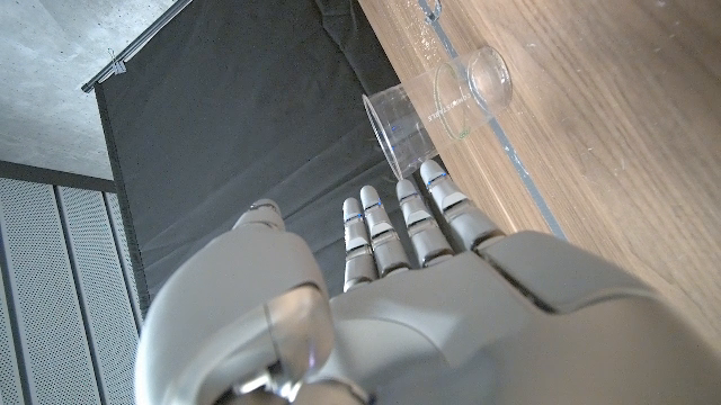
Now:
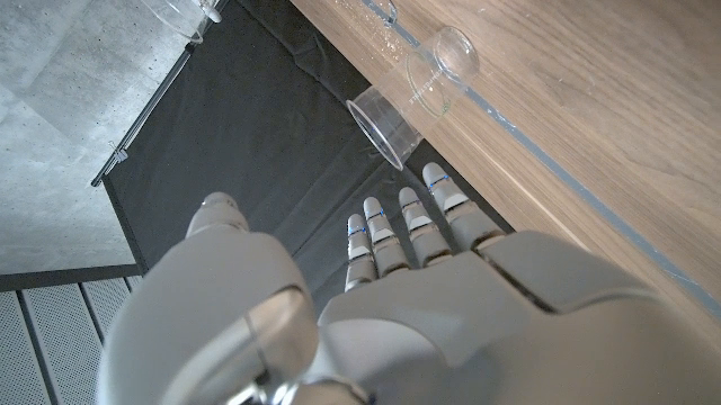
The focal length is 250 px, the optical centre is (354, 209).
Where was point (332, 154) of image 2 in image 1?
[338, 134]
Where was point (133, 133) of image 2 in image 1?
[136, 47]
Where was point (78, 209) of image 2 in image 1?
[64, 110]
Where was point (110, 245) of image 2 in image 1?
[94, 156]
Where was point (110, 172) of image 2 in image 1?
[105, 82]
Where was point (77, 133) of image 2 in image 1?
[74, 28]
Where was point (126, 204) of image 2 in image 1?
[115, 120]
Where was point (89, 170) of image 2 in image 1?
[82, 72]
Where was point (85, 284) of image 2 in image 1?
[60, 188]
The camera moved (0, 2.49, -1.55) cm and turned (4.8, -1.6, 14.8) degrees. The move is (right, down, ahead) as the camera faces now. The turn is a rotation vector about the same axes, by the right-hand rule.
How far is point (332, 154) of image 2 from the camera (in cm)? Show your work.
Same point in image 1: (338, 134)
Lens distortion: small
Corrected for the turn = (338, 134) rotated by (-4.8, 1.6, -14.8) degrees = (330, 162)
Parallax in y = 162 − 154 = 8 px, too small to triangulate
Depth by eye ≈ 64.3 cm
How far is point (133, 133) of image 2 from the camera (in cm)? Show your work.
Same point in image 1: (136, 47)
Lens distortion: small, but non-square pixels can throw off triangulation
Depth by eye ≈ 92.1 cm
